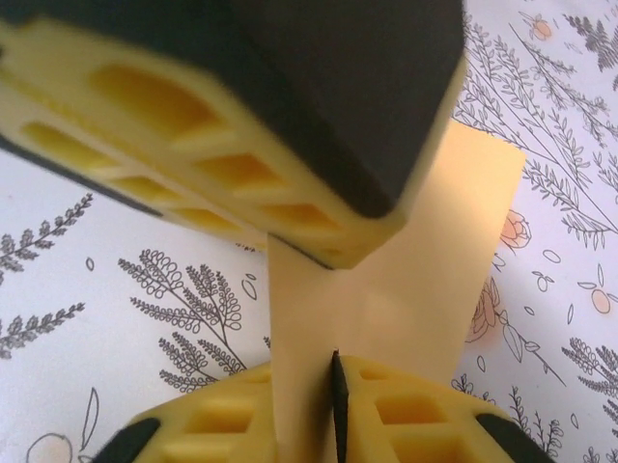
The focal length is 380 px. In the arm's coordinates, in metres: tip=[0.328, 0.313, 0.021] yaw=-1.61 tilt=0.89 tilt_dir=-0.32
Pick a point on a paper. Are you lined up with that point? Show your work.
Paper: at (398, 311)
Spot straight below the gripper: (316, 374)
Error right in the image ≈ 0.026 m
Error up in the image ≈ 0.018 m
Image right, in the arm's axes = (cos(yaw), sin(yaw)) = (cos(-1.61), sin(-1.61)) = (-0.039, -0.999)
Image up, in the arm's axes = (-sin(yaw), cos(yaw)) = (0.999, -0.039)
Move = error right × image right + error up × image up = 0.026 × (-0.039, -0.999) + 0.018 × (0.999, -0.039) = (0.017, -0.027) m
Goal = tip + move = (0.328, 0.313) + (0.017, -0.027) = (0.345, 0.286) m
Distance to move = √(0.017² + (-0.027)²) = 0.032 m
Lined up (within 0.02 m)? 0.032 ≥ 0.02, so no
